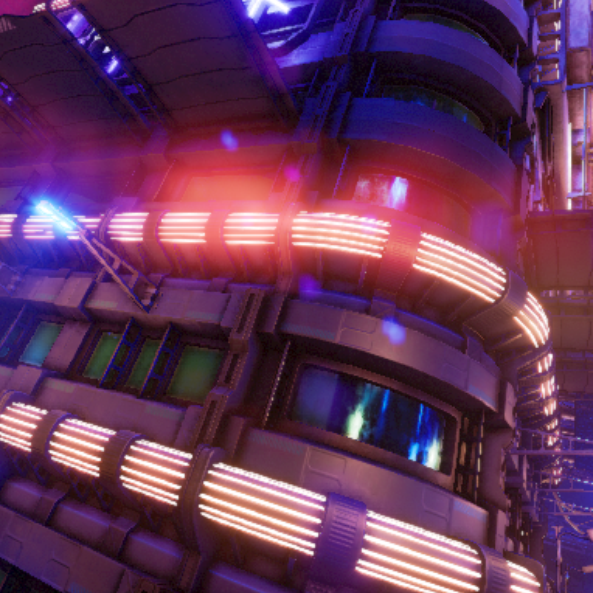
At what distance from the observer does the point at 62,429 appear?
954cm

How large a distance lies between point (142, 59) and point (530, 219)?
1074cm

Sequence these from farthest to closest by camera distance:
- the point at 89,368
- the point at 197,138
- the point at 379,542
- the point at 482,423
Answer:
1. the point at 197,138
2. the point at 89,368
3. the point at 482,423
4. the point at 379,542

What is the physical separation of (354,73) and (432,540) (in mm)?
10438

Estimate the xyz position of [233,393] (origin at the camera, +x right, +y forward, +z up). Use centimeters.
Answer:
(-107, 883, -158)

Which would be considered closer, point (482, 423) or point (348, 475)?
point (348, 475)

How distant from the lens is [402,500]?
8.18m

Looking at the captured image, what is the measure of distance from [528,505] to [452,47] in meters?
15.2

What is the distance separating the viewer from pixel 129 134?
1444 cm

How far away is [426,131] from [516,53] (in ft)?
18.1

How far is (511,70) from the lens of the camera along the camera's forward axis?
41.2ft

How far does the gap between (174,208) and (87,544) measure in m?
7.01

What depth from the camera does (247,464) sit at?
328 inches

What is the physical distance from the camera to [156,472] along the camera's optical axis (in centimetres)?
830

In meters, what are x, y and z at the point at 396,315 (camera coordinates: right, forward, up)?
(1.85, 9.32, -0.30)

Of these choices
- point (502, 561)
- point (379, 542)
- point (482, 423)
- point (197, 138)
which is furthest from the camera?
point (197, 138)

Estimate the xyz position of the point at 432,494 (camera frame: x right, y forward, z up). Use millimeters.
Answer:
(2144, 8388, -3037)

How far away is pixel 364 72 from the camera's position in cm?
1230

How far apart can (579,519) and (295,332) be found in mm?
66701

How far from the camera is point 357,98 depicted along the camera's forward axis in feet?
37.1

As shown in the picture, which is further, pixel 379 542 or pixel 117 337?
pixel 117 337

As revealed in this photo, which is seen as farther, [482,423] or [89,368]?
[89,368]

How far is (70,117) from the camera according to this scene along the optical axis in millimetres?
14690
